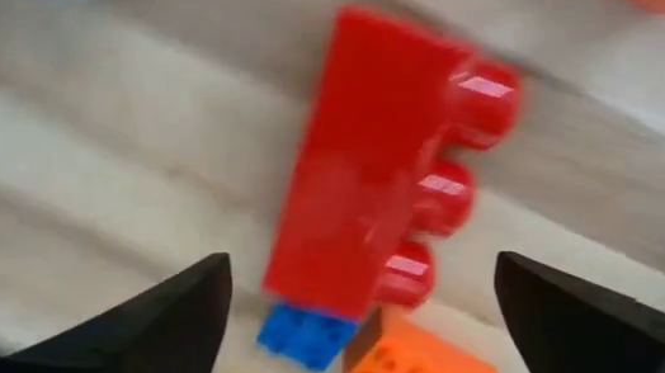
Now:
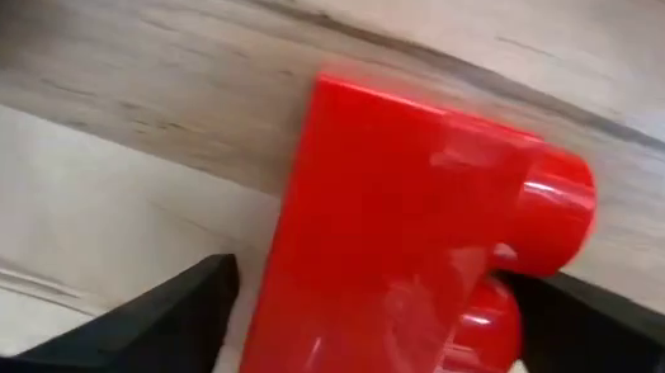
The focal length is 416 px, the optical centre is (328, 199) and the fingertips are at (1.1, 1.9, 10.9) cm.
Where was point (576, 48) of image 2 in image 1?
[503, 6]
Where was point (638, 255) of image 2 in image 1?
[549, 165]
